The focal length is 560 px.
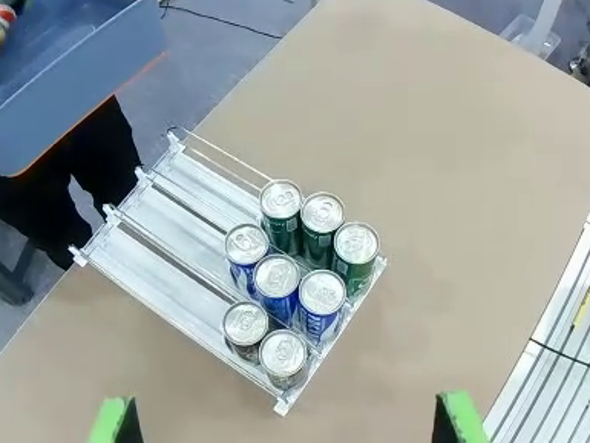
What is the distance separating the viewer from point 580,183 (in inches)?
31.65

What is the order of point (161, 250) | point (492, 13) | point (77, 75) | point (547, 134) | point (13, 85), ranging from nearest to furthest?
point (77, 75) → point (13, 85) → point (161, 250) → point (547, 134) → point (492, 13)

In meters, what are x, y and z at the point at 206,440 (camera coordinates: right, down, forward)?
(-0.113, 0.279, 0.659)

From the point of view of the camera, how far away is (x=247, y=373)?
0.687 metres

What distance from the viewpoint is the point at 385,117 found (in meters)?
0.862

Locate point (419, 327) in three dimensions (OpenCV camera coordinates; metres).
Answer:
(0.166, 0.141, 0.716)

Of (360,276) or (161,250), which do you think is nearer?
(360,276)

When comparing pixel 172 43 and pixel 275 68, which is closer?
pixel 275 68

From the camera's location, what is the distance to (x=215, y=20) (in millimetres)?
2234

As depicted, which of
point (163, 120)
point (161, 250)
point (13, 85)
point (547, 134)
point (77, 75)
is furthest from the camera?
point (163, 120)

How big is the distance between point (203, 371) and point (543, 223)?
1.766 ft

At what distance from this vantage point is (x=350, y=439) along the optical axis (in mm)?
656

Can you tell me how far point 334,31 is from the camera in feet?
3.115

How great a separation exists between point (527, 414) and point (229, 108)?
2.260 ft

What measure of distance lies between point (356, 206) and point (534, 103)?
377 mm

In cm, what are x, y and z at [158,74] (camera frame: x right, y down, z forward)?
(-54.8, -59.5, 212.6)

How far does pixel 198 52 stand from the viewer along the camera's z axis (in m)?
2.165

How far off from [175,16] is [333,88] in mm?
1639

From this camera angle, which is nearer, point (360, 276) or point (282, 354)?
point (282, 354)

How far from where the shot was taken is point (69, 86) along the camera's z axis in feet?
1.847

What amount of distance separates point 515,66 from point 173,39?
165.3 centimetres

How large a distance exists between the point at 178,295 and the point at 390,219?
316 millimetres

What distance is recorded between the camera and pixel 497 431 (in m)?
0.774
